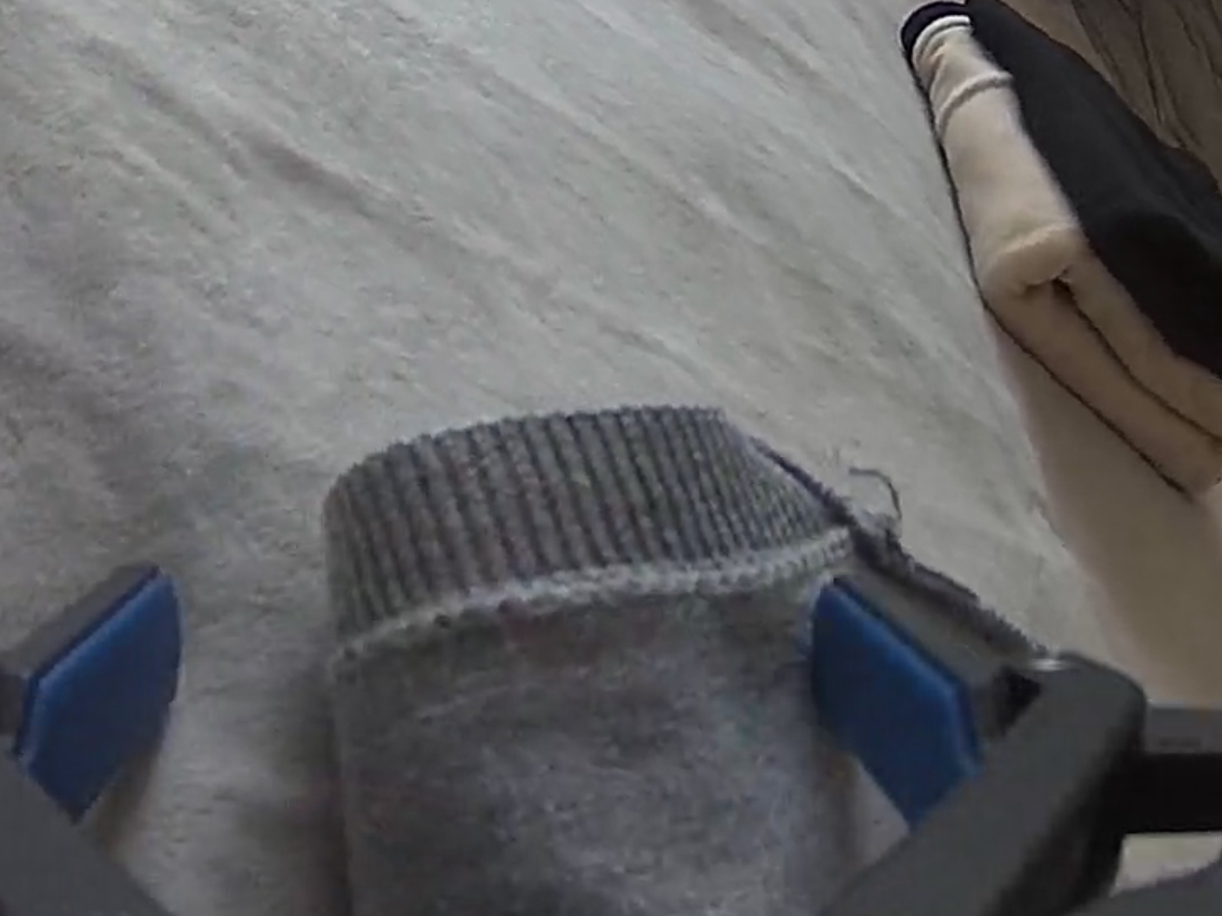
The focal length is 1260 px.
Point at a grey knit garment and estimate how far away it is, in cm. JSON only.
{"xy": [580, 740], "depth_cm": 12.2}
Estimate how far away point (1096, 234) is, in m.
0.416
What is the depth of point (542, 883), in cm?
11.4
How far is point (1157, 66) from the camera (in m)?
0.956
